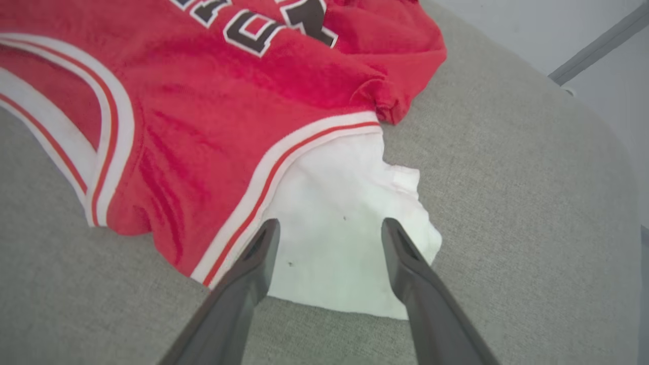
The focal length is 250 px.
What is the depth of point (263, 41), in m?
0.15
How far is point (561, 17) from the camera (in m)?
0.36
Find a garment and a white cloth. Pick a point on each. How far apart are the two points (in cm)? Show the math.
Garment: pixel (174, 95), depth ≈ 14.9 cm
White cloth: pixel (343, 190), depth ≈ 15.5 cm
Offset across the image ≈ 11.7 cm
Depth offset = 15.5 − 14.9 = 0.6 cm
Straight-line distance = √(offset across the image² + depth offset²) = √(11.7² + 0.6²) = 11.7 cm
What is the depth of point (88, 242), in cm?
14.1
